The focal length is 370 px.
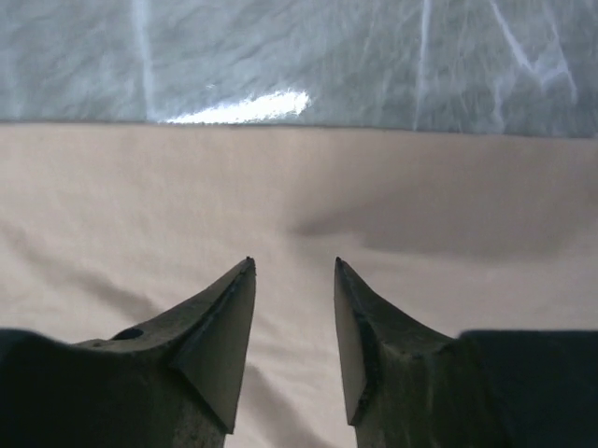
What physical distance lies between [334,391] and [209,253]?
10.0cm

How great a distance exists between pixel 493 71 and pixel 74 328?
0.26 m

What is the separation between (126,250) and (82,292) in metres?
0.05

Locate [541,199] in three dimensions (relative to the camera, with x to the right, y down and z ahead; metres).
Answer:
(0.086, -0.008, 0.133)

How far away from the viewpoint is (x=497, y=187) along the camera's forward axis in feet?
0.45

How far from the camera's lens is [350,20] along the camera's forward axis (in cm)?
12.6

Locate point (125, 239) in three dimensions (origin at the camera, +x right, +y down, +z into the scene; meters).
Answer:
(-0.094, 0.009, 0.190)

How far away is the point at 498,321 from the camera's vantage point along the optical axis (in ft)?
0.52

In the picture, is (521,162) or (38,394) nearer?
(38,394)

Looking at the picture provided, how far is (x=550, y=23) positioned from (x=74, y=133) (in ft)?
0.64

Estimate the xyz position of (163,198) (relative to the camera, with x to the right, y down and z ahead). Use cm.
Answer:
(-6.8, -1.1, 17.4)

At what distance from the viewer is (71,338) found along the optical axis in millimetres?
235

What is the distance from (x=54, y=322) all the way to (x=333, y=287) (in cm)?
18.8

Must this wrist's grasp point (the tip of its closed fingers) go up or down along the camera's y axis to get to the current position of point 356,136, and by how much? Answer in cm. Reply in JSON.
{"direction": "up", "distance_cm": 5.1}

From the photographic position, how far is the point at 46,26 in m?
0.15

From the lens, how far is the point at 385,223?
0.499 feet

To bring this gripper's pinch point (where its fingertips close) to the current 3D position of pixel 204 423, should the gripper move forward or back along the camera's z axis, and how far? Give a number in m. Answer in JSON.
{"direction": "back", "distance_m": 0.071}

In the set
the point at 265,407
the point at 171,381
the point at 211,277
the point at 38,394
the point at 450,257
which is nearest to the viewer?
the point at 38,394

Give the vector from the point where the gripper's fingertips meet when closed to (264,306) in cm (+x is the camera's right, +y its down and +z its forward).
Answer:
(-1.6, 2.4, 3.6)

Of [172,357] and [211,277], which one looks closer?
[172,357]

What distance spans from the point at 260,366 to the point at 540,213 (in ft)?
0.51

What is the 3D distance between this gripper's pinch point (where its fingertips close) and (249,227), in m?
0.03

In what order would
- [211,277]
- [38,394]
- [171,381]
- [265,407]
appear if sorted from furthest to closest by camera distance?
[265,407], [211,277], [171,381], [38,394]

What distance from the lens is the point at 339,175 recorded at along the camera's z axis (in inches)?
5.86

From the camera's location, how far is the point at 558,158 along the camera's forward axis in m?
0.13

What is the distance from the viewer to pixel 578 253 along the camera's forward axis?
13.8 cm

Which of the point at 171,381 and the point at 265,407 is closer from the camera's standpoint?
the point at 171,381
